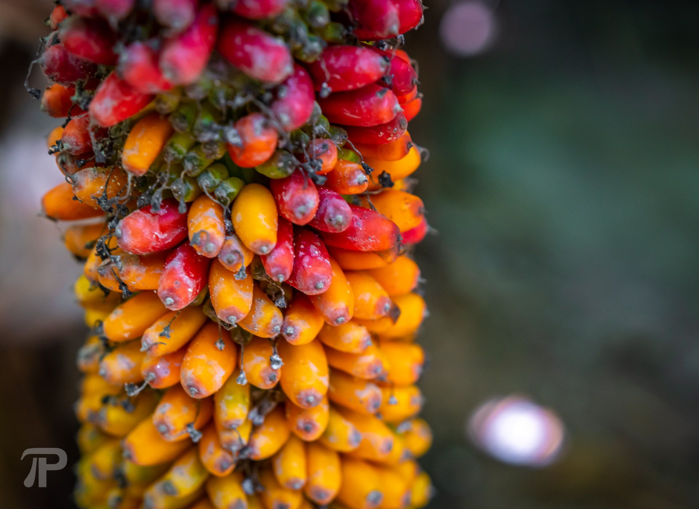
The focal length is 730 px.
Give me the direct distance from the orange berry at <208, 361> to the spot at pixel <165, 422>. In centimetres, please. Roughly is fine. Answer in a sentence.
Between the orange berry at <208, 361> and the spot at pixel <165, 422>, the distance is 3 centimeters.
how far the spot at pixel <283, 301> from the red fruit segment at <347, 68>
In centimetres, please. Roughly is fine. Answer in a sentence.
The segment joining the spot at pixel <283, 301> and the red fruit segment at <347, 68> has a length of 7 centimeters.
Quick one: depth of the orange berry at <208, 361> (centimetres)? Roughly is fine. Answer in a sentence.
The orange berry at <208, 361> lies at roughly 23 centimeters from the camera.
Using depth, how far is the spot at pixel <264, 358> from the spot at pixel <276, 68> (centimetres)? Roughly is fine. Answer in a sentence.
From the spot at pixel <264, 358> to the spot at pixel <276, 68> it is 9 centimeters.
